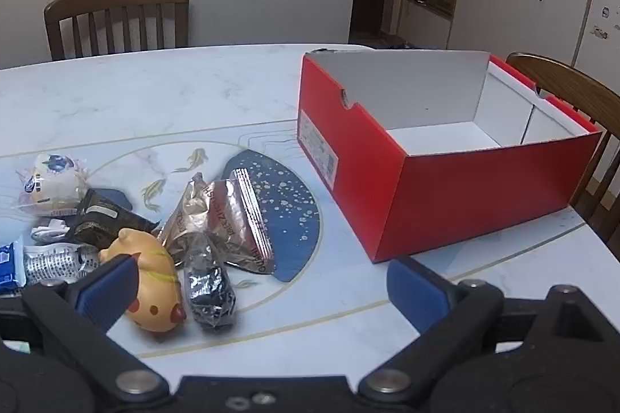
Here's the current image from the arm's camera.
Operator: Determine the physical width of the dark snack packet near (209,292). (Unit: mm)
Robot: Approx. 31 mm
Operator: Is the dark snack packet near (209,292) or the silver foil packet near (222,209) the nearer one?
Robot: The dark snack packet
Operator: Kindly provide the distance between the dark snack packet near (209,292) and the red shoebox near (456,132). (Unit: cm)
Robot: Approx. 41.7 cm
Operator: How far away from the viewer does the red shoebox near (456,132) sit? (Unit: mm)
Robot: Approx. 538 mm
